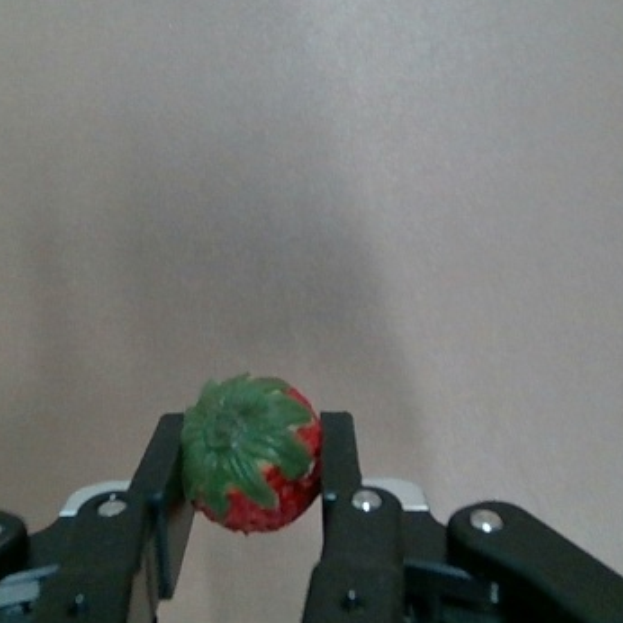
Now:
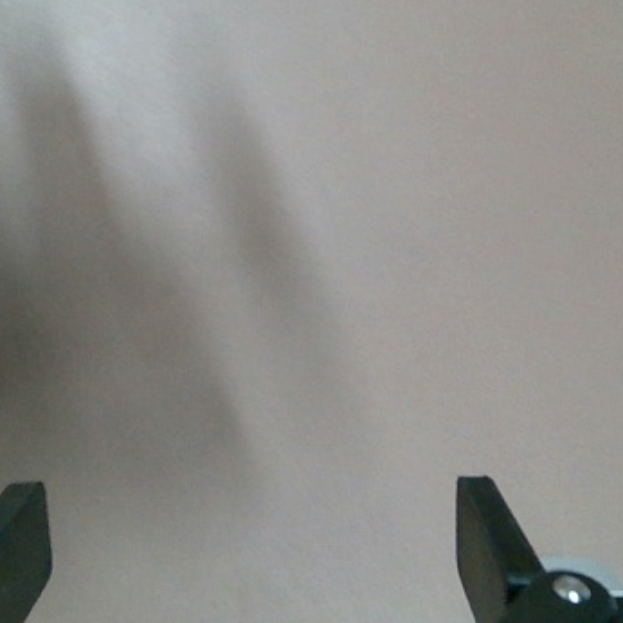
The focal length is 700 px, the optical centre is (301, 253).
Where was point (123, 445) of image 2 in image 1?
[365, 228]
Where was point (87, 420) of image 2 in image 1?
[326, 197]
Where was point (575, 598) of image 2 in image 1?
on the gripper
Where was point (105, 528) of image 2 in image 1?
[338, 314]
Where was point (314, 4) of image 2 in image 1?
out of view
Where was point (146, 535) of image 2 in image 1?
[385, 329]
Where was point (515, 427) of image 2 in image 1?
out of view
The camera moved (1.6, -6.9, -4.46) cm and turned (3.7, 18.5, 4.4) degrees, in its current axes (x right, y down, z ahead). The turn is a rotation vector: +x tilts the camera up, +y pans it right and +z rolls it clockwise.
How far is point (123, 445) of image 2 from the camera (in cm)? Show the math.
In image 1: (365, 228)
Lens distortion: small
Without the rotation = (365, 228) rotated by (-3.7, -18.5, -4.4) degrees = (136, 277)
Parallax in y = 277 − 445 = -168 px
Pixels from centre = 277 − 253 = 24 px
Depth = (focal length × move down − pixels from centre × move ahead) / parallax = (700 × (-6.9) − 24 × (-4.46)) / (-168) = (-4830 − (-107.04)) / (-168) = -4722.96 / (-168) = 28.1 cm
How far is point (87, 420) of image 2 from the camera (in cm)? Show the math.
In image 1: (326, 197)
Lens distortion: small
Without the rotation = (326, 197) rotated by (-3.7, -18.5, -4.4) degrees = (92, 248)
Parallax in y = 248 − 420 = -172 px
Pixels from centre = 248 − 253 = -5 px
Depth = (focal length × move down − pixels from centre × move ahead) / parallax = (700 × (-6.9) − (-5) × (-4.46)) / (-172) = (-4830 − 22.3) / (-172) = -4852.3 / (-172) = 28.2 cm
